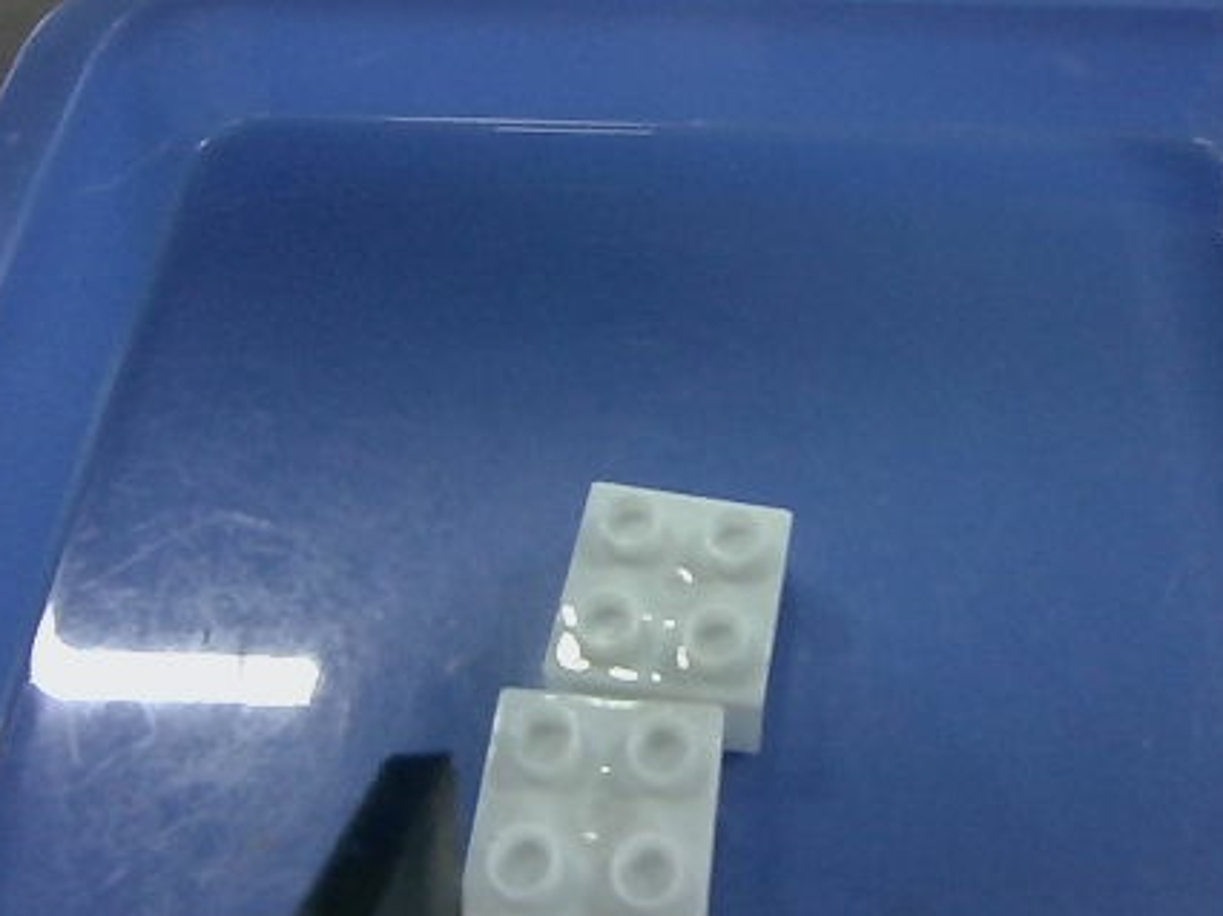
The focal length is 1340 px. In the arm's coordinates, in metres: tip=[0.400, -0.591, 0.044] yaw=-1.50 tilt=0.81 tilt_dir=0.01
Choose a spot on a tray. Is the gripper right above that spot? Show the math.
Tray: at (1060, 277)
Where the gripper would land: (826, 890)
Offset right in the picture: about 0.051 m
Offset up in the picture: about 0.115 m
Picture right, in the arm's axes = (cos(yaw), sin(yaw)) = (cos(-1.50), sin(-1.50)) = (0.071, -0.997)
Picture up, in the arm's axes = (-sin(yaw), cos(yaw)) = (0.997, 0.071)
Move = offset right * picture right + offset up * picture up = 0.051 * (0.071, -0.997) + 0.115 * (0.997, 0.071) = (0.118, -0.043) m
New position = tip + move = (0.400, -0.591) + (0.118, -0.043) = (0.518, -0.634) m
Distance to move = sqrt(0.118^2 + (-0.043)^2) = 0.126 m
Lined up (within 0.02 m)? 0.126 >= 0.02, so no
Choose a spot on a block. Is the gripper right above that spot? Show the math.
Block: at (589, 860)
Where the gripper would land: (826, 890)
Offset right in the picture: about -0.033 m
Offset up in the picture: about -0.001 m
Picture right, in the arm's axes = (cos(yaw), sin(yaw)) = (cos(-1.50), sin(-1.50)) = (0.071, -0.997)
Picture up, in the arm's axes = (-sin(yaw), cos(yaw)) = (0.997, 0.071)
Move = offset right * picture right + offset up * picture up = -0.033 * (0.071, -0.997) + (-0.001) * (0.997, 0.071) = (-0.003, 0.033) m
New position = tip + move = (0.400, -0.591) + (-0.003, 0.033) = (0.397, -0.558) m
Distance to move = sqrt((-0.003)^2 + 0.033^2) = 0.033 m
Lined up (within 0.02 m)? 0.033 >= 0.02, so no
